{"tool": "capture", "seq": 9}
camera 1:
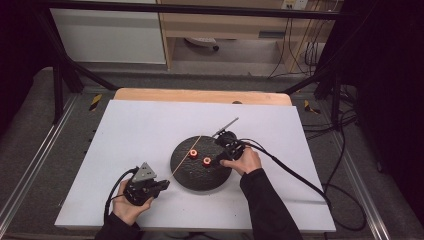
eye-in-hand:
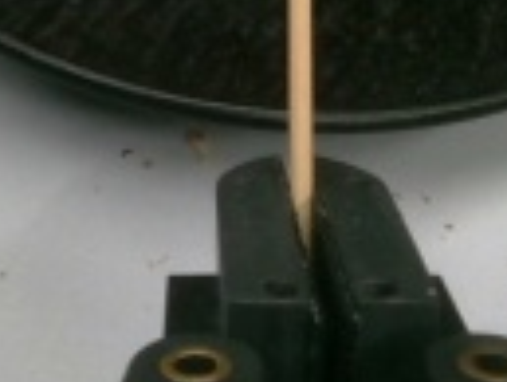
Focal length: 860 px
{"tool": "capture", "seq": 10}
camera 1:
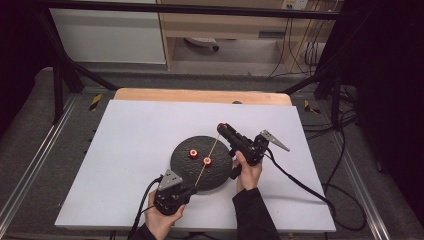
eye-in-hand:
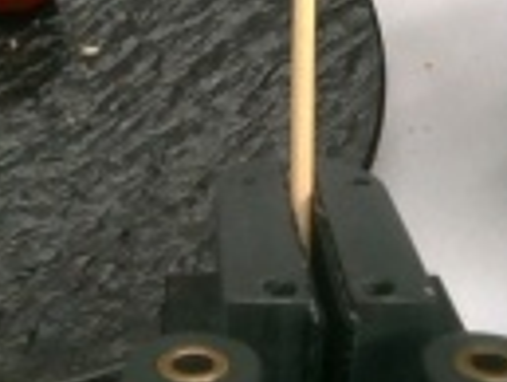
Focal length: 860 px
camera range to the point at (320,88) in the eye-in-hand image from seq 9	14.8 centimetres
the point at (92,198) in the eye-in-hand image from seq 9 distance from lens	15.4 centimetres
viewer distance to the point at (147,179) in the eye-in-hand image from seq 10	17.0 centimetres
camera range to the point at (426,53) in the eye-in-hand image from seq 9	15.8 centimetres
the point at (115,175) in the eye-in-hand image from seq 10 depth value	17.0 centimetres
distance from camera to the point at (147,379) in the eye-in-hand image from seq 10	7.0 centimetres
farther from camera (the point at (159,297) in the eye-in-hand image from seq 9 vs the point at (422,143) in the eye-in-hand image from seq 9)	The point at (422,143) in the eye-in-hand image from seq 9
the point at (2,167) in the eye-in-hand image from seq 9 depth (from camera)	15.5 centimetres
